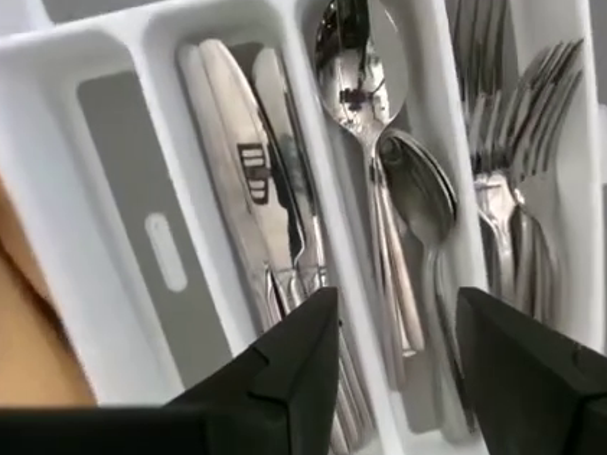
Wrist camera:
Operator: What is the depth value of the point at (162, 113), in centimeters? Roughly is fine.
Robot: Roughly 20 centimeters
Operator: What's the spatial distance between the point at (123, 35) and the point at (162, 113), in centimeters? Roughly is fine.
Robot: Roughly 3 centimeters
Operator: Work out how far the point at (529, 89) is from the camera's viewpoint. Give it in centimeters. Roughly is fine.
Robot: Roughly 20 centimeters
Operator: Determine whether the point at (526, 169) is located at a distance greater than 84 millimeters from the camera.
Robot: Yes
